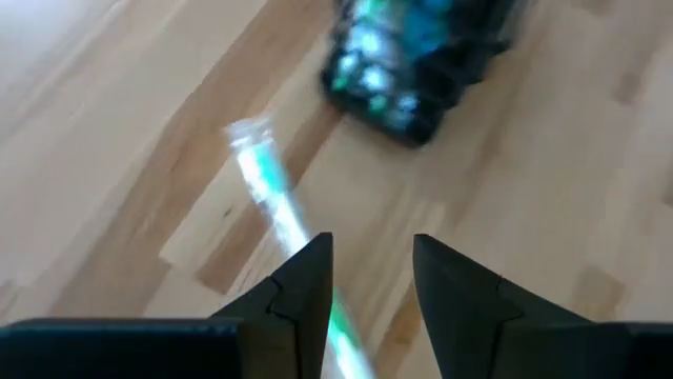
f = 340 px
How far off is the wrapped toothbrush near 276,206 from the point at 415,154? Roughly is fine.
I get 10 cm.
How far off is the point at 565,183 from the point at 365,211? Roughly is fine.
I get 15 cm.
How far off is the point at 311,155 from the point at 592,232? Roughly is fine.
I get 20 cm.
